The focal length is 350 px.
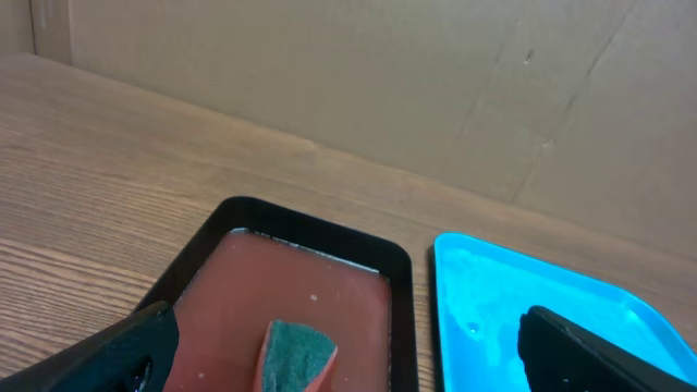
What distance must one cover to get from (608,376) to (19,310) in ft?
1.044

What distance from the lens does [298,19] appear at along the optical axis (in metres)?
0.527

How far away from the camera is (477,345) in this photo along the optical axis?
325 mm

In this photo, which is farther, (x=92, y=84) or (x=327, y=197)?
(x=92, y=84)

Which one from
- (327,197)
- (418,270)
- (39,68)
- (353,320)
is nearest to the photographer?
(353,320)

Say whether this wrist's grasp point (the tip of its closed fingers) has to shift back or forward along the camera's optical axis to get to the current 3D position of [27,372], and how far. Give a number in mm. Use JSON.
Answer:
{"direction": "back", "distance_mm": 36}

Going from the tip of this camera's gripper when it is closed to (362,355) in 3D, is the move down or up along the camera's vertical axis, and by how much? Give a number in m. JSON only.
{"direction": "down", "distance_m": 0.091}

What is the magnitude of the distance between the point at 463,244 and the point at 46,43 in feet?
2.350

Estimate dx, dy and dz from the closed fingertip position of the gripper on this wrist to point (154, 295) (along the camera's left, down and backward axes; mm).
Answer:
(126, 30, -133)

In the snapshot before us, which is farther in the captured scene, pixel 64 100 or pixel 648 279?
pixel 648 279

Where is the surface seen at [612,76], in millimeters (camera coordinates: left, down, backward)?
(-404, -185, -538)

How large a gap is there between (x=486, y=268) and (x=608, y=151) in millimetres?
353

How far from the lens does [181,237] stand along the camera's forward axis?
33.1 cm

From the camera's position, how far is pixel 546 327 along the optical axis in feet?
0.278

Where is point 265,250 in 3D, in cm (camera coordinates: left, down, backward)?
(8.2, 5.2, -34.1)

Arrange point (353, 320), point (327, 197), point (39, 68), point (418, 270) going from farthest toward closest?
point (39, 68) > point (327, 197) > point (418, 270) > point (353, 320)

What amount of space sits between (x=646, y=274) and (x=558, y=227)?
144 mm

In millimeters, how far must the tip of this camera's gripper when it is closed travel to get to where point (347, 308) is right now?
228

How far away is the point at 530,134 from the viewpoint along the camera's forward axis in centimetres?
58.9

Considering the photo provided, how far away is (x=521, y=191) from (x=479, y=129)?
14.9 cm

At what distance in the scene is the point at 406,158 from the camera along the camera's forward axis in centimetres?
62.3

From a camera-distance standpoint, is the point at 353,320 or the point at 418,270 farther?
the point at 418,270

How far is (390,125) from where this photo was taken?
0.597m

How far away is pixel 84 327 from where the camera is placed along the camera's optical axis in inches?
9.27

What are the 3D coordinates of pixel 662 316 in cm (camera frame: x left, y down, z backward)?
(-42.2, 16.1, -47.3)

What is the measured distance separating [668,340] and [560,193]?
0.942 ft

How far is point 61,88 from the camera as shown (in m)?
0.505
